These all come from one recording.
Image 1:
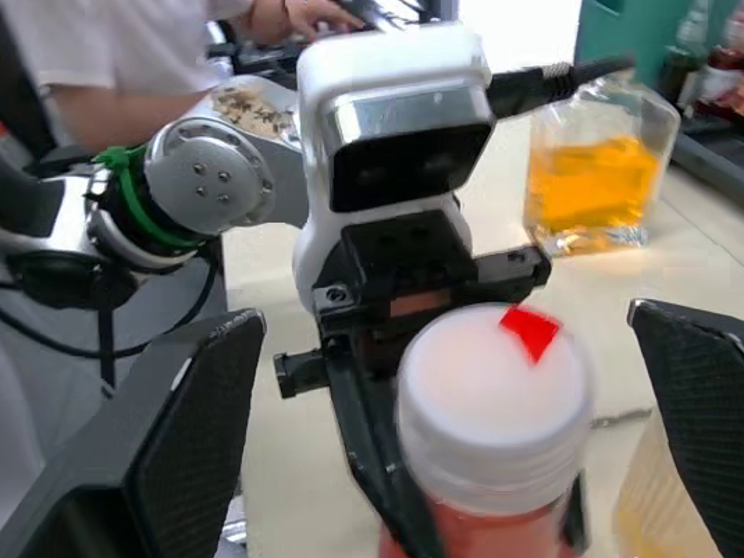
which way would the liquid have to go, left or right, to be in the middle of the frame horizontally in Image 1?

left

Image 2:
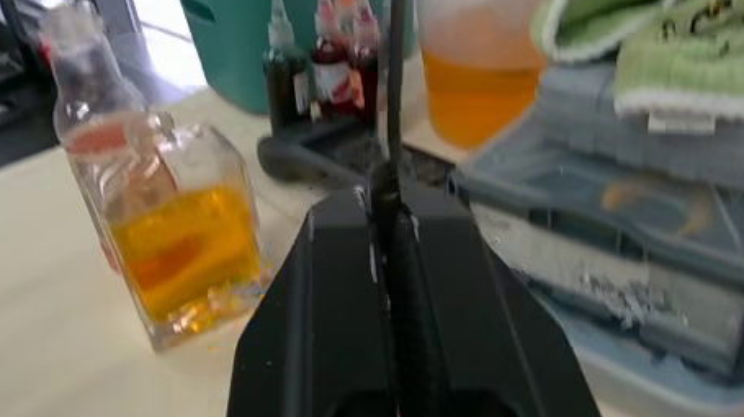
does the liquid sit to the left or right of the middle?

left

